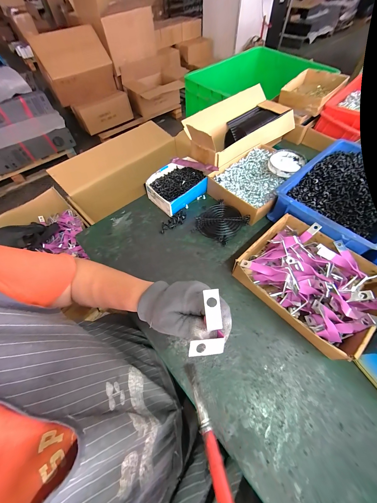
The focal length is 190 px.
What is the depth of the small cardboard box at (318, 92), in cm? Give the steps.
Endpoints: (278, 101), (349, 77)
Physical size ~ 23.8 cm
Size in the image = sqrt((349 - 278)**2 + (101 - 77)**2) = 75 px
Depth = focal length * physical size / size in the image = 190 * 23.8 / 75 = 60.3 cm
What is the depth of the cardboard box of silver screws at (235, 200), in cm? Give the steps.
Endpoints: (254, 147), (253, 224)
Physical size ~ 19.9 cm
Size in the image = sqrt((254 - 253)**2 + (224 - 147)**2) = 77 px
Depth = focal length * physical size / size in the image = 190 * 19.9 / 77 = 49.1 cm
